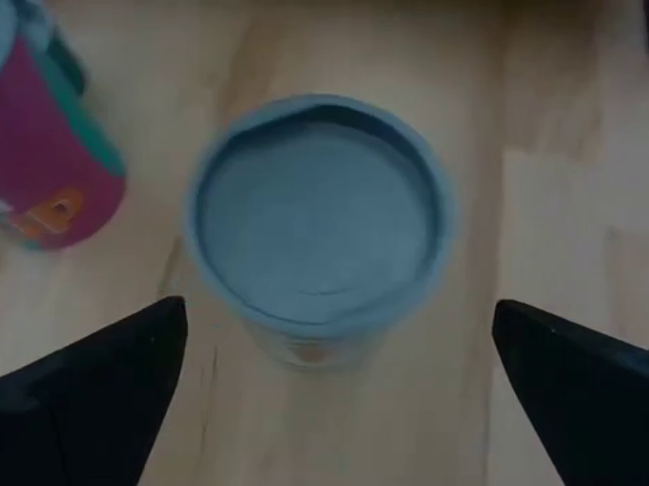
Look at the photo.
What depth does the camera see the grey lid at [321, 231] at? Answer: 4.2in
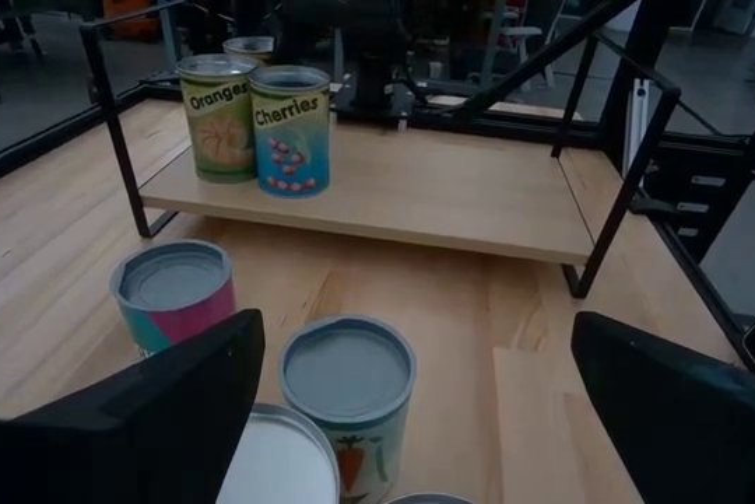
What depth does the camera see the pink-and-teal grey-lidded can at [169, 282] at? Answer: 10.3in
